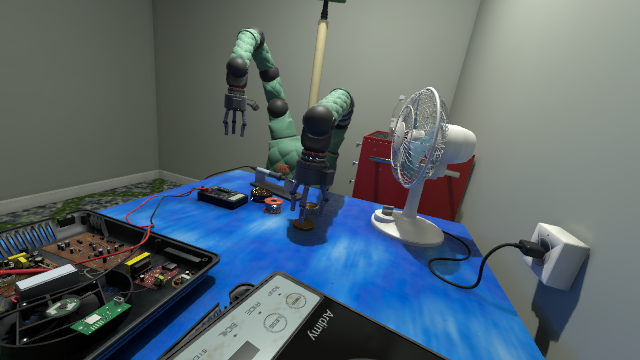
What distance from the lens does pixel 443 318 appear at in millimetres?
414

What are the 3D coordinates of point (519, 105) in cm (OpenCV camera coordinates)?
(59.8, -22.3, 73.2)

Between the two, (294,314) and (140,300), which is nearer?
(294,314)

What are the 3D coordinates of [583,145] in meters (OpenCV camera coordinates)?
(0.481, -0.063, 0.446)

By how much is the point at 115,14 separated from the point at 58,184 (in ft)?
5.101

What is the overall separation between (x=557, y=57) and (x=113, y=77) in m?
3.056

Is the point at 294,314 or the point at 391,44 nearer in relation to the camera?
the point at 294,314

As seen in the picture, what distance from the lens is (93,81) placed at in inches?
83.45

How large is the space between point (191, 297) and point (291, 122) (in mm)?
1095

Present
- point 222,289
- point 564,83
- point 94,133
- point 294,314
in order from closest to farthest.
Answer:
point 294,314, point 222,289, point 564,83, point 94,133

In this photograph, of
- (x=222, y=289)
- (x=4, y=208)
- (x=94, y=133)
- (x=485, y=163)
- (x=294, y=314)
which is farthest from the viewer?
(x=94, y=133)

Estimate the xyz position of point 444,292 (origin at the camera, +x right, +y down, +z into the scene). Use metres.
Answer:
(0.244, 0.221, 0.479)

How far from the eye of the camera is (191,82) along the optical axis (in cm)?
249.3

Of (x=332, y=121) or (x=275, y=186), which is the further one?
(x=275, y=186)

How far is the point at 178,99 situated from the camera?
2.590m

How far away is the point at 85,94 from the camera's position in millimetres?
2087

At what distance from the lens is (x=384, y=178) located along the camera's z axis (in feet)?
3.681

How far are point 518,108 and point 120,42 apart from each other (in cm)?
304.9

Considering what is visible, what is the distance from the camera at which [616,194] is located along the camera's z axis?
1.182ft

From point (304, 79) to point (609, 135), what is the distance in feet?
6.571

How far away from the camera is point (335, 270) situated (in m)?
0.496

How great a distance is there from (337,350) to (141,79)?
313.1 cm

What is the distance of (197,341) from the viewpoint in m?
0.255
